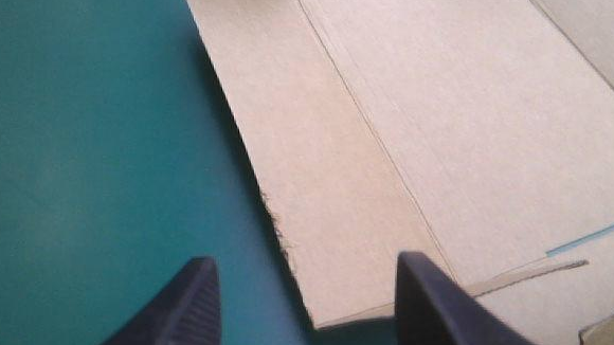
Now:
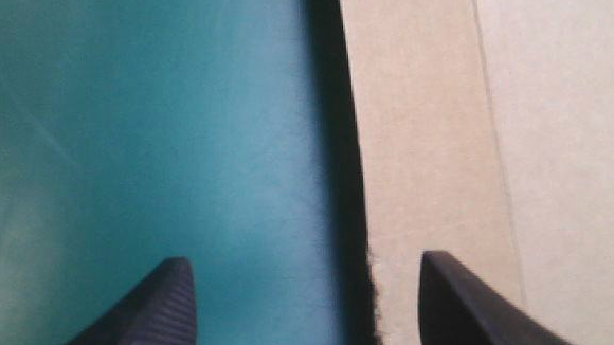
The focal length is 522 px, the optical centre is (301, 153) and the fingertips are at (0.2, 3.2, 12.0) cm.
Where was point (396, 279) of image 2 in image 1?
[290, 209]
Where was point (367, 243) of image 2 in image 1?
[259, 188]
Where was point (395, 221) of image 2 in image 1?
[280, 172]
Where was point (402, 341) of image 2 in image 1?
[306, 252]
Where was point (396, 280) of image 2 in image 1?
[290, 210]
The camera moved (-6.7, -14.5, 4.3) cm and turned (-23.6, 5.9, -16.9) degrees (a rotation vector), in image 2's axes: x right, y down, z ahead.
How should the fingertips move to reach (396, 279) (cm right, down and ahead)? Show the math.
Match in image 1: (290, 209)
Lens distortion: small
Without the rotation = (290, 209) rotated by (23.6, -5.9, 16.9) degrees = (251, -23)
Parallax in y = -23 - 279 = -302 px
Pixels from centre = -23 - 153 = -176 px
Depth = (focal length · move down - pixels from centre · move ahead) / parallax = (522 · (-14.5) - (-176) · 4.3) / (-302) = (-7569 - (-756.8)) / (-302) = -6812.2 / (-302) = 22.6 cm
Right of the camera = (x - centre x) · depth / focal length = (396 - 301) · 22.6 / 522 = 4.1 cm
Down from the camera = (y - centre y) · depth / focal length = (279 - 153) · 22.6 / 522 = 5.5 cm
Offset = (right, down, depth) - fingertips = (4.1, 5.5, 22.6) - (0.2, 3.2, 12.0) = (3.9, 2.3, 10.6) cm
Between the fingers? no
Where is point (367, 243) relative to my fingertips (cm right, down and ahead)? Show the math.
Match in image 1: (259, 188)
Lens distortion: small
Without the rotation = (259, 188) rotated by (23.6, -5.9, 16.9) degrees = (224, -56)
Parallax in y = -56 - 243 = -299 px
Pixels from centre = -56 - 153 = -209 px
Depth = (focal length · move down - pixels from centre · move ahead) / parallax = (522 · (-14.5) - (-209) · 4.3) / (-299) = (-7569 - (-898.7)) / (-299) = -6670.3 / (-299) = 22.3 cm
Right of the camera = (x - centre x) · depth / focal length = (367 - 301) · 22.3 / 522 = 2.8 cm
Down from the camera = (y - centre y) · depth / focal length = (243 - 153) · 22.3 / 522 = 3.8 cm
Offset = (right, down, depth) - fingertips = (2.8, 3.8, 22.3) - (0.2, 3.2, 12.0) = (2.6, 0.6, 10.3) cm
Between the fingers? no
